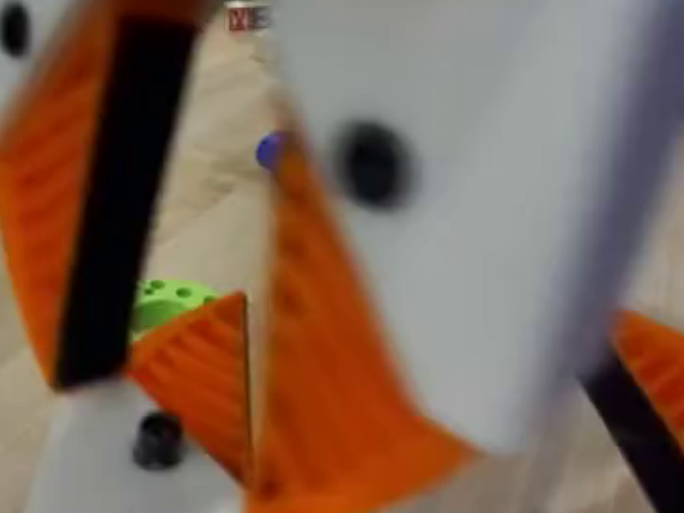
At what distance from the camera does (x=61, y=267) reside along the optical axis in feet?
0.476

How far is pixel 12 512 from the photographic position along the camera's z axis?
1.005ft

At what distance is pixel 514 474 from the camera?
0.366 metres

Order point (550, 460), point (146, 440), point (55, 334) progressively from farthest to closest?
point (550, 460)
point (55, 334)
point (146, 440)

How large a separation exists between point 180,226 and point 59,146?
15.46 inches

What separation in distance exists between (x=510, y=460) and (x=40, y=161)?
1.001 feet

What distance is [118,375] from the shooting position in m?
0.133

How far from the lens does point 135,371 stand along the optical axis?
0.133 metres

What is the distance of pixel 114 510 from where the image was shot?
10.8cm

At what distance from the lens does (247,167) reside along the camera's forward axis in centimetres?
61.3

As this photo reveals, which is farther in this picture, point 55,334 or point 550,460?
point 550,460

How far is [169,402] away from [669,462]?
0.108 metres

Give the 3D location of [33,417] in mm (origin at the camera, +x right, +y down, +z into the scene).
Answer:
(-167, 87, 354)

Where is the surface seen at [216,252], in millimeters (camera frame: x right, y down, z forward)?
(-92, -3, 500)

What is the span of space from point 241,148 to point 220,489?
553mm

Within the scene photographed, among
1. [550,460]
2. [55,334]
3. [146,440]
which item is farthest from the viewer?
[550,460]

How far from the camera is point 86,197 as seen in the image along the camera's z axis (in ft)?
0.454

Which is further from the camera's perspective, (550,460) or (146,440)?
(550,460)

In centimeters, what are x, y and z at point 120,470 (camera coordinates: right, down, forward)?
(-3.9, 3.7, 11.6)

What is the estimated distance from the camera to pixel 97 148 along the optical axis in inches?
5.29

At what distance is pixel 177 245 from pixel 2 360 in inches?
6.18

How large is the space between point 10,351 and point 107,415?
0.937 ft
